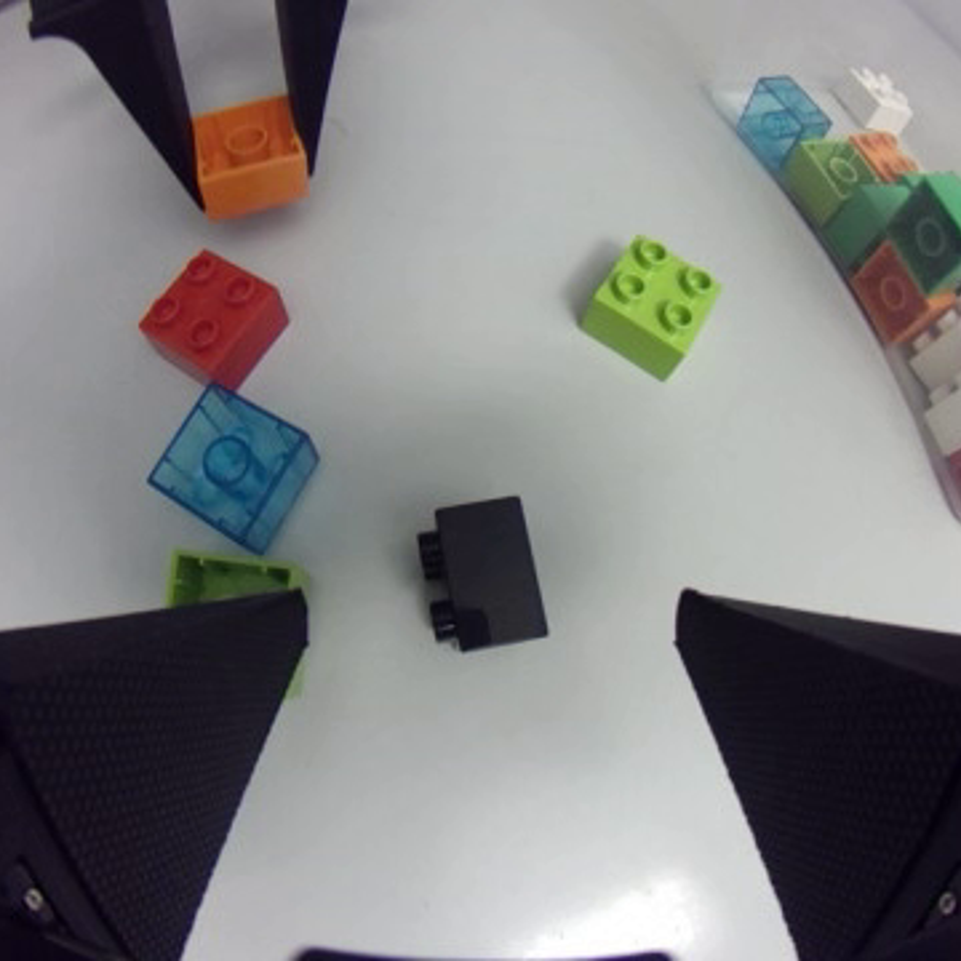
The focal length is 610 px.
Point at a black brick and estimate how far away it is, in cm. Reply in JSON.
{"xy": [484, 572], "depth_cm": 12.7}
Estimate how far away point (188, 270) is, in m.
0.154
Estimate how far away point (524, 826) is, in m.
0.135
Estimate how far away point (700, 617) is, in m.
0.095
